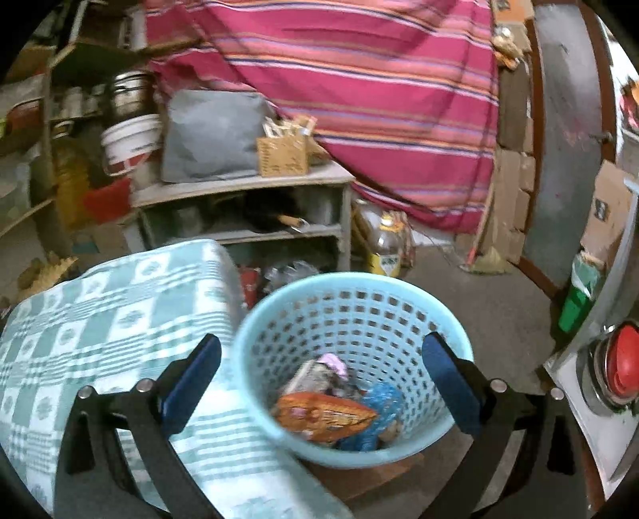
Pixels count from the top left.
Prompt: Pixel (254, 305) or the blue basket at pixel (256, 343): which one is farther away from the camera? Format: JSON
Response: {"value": "pixel (254, 305)"}

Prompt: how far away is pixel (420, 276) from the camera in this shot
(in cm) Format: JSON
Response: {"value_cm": 122.1}

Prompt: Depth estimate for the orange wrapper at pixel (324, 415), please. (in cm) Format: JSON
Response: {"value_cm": 25.7}

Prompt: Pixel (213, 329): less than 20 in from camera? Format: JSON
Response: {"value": true}

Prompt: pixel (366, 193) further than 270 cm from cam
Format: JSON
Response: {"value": false}

